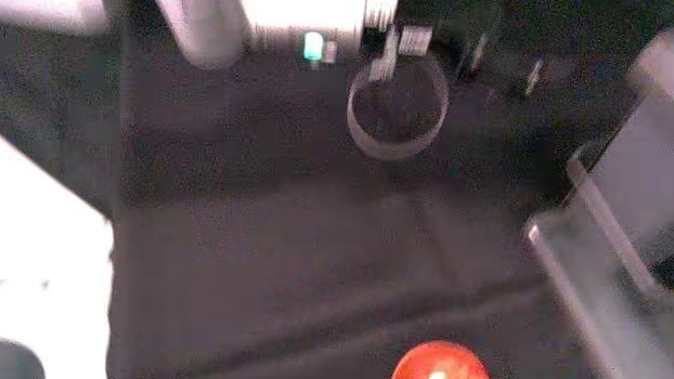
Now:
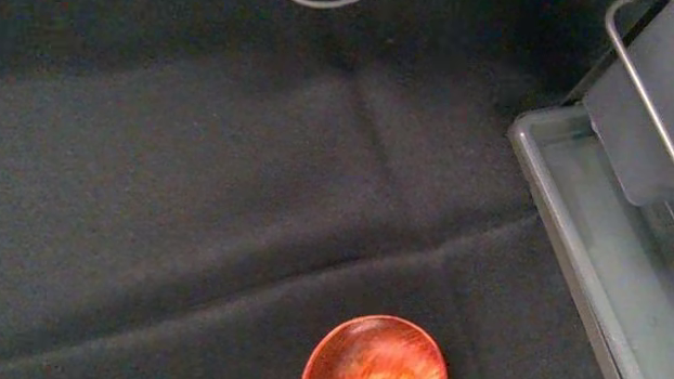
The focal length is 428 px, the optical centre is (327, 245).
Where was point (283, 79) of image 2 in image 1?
[366, 196]
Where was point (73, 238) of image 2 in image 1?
[233, 300]
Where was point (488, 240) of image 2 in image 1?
[514, 300]
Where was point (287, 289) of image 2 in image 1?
[377, 333]
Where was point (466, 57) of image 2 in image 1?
[490, 179]
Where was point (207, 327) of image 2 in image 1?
[324, 358]
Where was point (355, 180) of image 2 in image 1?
[419, 261]
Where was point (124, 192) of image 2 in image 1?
[265, 270]
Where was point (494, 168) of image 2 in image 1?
[515, 251]
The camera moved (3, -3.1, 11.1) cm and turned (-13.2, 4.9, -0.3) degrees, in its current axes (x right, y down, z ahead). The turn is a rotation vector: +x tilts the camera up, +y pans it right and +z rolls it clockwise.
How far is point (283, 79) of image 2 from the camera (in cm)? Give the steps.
Same point in image 1: (366, 196)
Lens distortion: small
Corrected for the turn = (366, 196) rotated by (13.2, -4.9, 0.3) degrees = (331, 92)
Disparity in x = 331 - 283 = 48 px
Pixels from centre = 331 - 327 = 4 px
Depth = (focal length * move right - pixels from centre * move ahead) / disparity = (428 * 3 - 4 * 11.1) / 48 = (1284 - 44.4) / 48 = 1239.6 / 48 = 25.8 cm
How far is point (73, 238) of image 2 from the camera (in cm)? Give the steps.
Same point in image 1: (233, 300)
Lens distortion: small
Corrected for the turn = (233, 300) rotated by (13.2, -4.9, 0.3) degrees = (194, 200)
Disparity in x = 194 - 73 = 121 px
Pixels from centre = 194 - 327 = -133 px
Depth = (focal length * move right - pixels from centre * move ahead) / disparity = (428 * 3 - (-133) * 11.1) / 121 = (1284 - (-1476.3)) / 121 = 2760.3 / 121 = 22.8 cm
